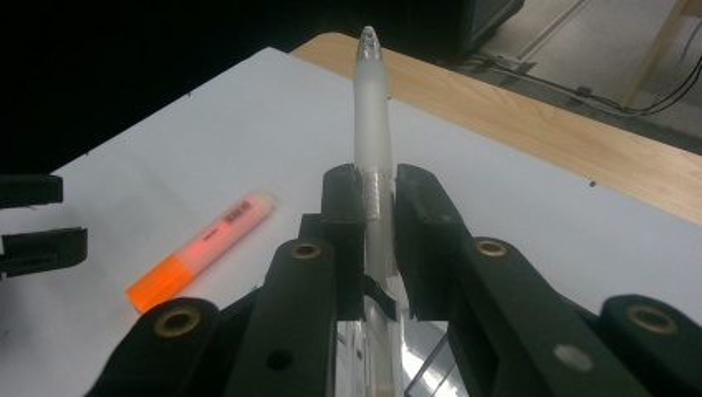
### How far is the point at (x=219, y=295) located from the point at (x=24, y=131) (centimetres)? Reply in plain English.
Straight-line distance, the point at (x=219, y=295) to the point at (x=24, y=131): 40.9 centimetres.

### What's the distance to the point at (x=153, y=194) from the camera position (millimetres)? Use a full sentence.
In camera coordinates, the point at (x=153, y=194) has a depth of 323 millimetres.

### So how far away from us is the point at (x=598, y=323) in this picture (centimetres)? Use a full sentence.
The point at (x=598, y=323) lies at roughly 6.1 centimetres from the camera.

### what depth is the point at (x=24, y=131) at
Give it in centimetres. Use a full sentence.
The camera sees the point at (x=24, y=131) at a depth of 45.3 centimetres.

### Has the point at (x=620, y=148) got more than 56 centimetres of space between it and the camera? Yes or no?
no

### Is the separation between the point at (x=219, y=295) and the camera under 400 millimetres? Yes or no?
yes

